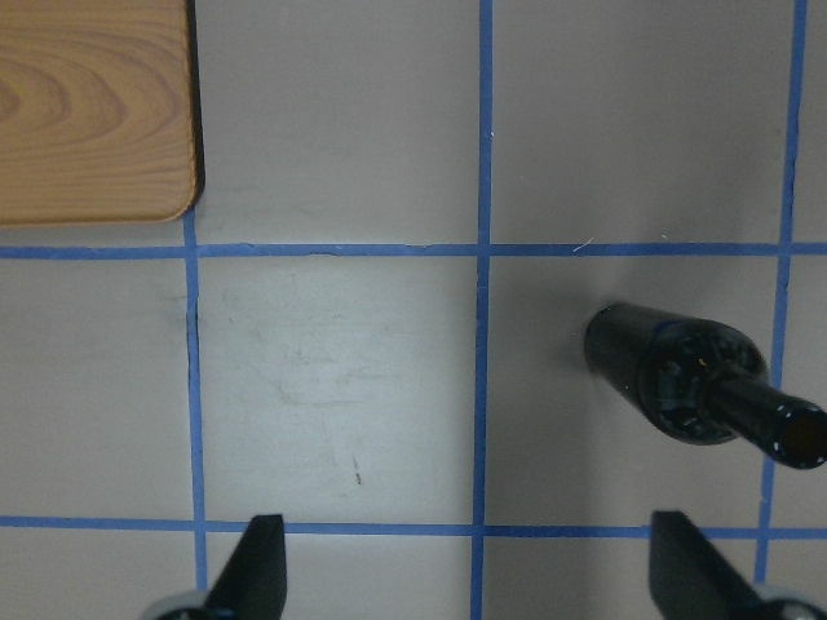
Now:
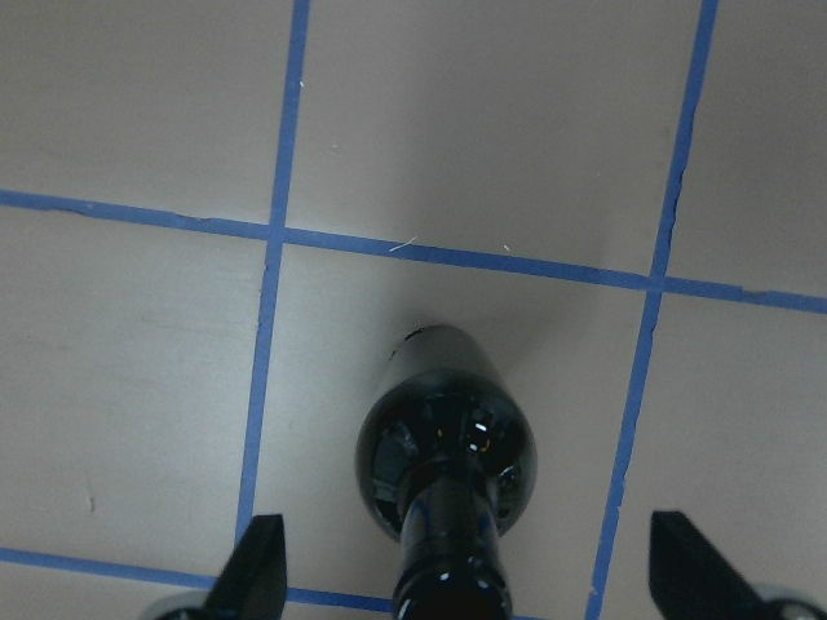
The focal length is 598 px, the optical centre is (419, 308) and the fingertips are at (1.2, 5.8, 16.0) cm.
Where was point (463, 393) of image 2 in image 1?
[703, 333]
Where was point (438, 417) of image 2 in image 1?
[697, 351]
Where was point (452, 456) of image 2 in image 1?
[721, 369]
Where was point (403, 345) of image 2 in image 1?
[597, 321]
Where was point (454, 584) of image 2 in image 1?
[796, 418]
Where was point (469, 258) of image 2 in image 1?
[636, 249]
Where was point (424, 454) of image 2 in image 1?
[690, 375]
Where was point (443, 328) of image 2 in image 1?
[623, 304]
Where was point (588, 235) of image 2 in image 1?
[727, 219]
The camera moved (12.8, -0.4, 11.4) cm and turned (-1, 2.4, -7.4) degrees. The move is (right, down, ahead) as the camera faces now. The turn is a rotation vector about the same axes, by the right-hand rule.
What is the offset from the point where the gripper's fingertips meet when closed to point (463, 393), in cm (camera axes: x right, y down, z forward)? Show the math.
In image 1: (703, 333)
Lens distortion: small
Without the rotation = (703, 333) rotated by (1, -2.4, 7.4) degrees = (668, 356)
Parallax in x = 668 − 463 = 205 px
Pixels from centre = 668 − 419 = 249 px
Depth = (focal length × move right − pixels from centre × move ahead) ÷ parallax = (598 × 12.8 − 249 × 11.4) ÷ 205 = (7654.4 − 2838.6) ÷ 205 = 4815.8 ÷ 205 = 23.5 cm
Right of the camera = (x − centre x) × depth ÷ focal length = (463 − 419) × 23.5 ÷ 598 = 1.7 cm
Down from the camera = (y − centre y) × depth ÷ focal length = (393 − 308) × 23.5 ÷ 598 = 3.3 cm
Offset = (right, down, depth) − fingertips = (1.7, 3.3, 23.5) − (1.2, 5.8, 16.0) = (0.5, -2.5, 7.5) cm
Would closing now pinch that exact spot? no
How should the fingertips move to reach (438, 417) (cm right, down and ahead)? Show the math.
In image 1: (697, 351)
Lens distortion: small
Without the rotation = (697, 351) rotated by (1, -2.4, 7.4) degrees = (660, 373)
Parallax in x = 660 − 438 = 222 px
Pixels from centre = 660 − 419 = 241 px
Depth = (focal length × move right − pixels from centre × move ahead) ÷ parallax = (598 × 12.8 − 241 × 11.4) ÷ 222 = (7654.4 − 2747.4) ÷ 222 = 4907 ÷ 222 = 22.1 cm
Right of the camera = (x − centre x) × depth ÷ focal length = (438 − 419) × 22.1 ÷ 598 = 0.7 cm
Down from the camera = (y − centre y) × depth ÷ focal length = (417 − 308) × 22.1 ÷ 598 = 4.0 cm
Offset = (right, down, depth) − fingertips = (0.7, 4.0, 22.1) − (1.2, 5.8, 16.0) = (-0.5, -1.8, 6.1) cm
Would closing now pinch that exact spot? no
